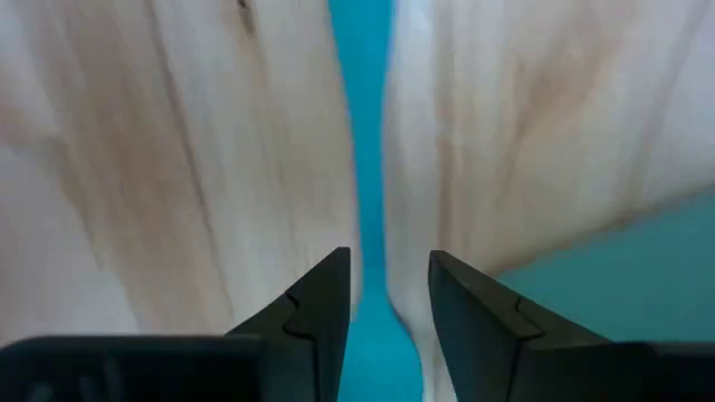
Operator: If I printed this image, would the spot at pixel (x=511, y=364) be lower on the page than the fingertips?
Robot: Yes.
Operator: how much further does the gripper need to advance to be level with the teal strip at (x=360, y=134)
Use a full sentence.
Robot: In the pointing direction, the distance still to close between the jaws and the teal strip at (x=360, y=134) is 19 mm.
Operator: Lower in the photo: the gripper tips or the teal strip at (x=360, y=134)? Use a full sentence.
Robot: In the photo, the gripper tips appear lower than the teal strip at (x=360, y=134).
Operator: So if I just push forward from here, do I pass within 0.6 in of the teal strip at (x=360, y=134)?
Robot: No
